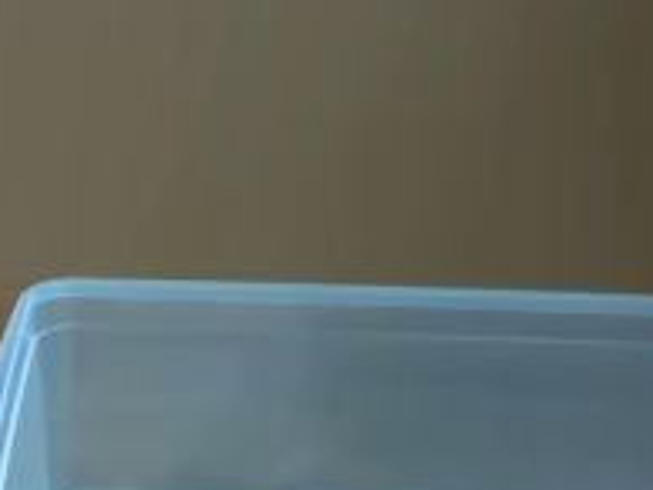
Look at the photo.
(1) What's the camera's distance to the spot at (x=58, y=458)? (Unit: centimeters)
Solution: Depth: 39.4cm.
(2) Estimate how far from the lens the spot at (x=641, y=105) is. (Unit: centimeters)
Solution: The depth is 61.7cm.
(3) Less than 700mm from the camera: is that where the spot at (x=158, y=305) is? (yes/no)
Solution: yes
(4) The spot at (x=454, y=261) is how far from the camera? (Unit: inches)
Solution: 25.1in or so.
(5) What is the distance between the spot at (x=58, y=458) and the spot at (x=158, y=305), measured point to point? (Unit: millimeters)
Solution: Straight line: 73mm.
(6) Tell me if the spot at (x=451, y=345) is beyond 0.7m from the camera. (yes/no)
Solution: no
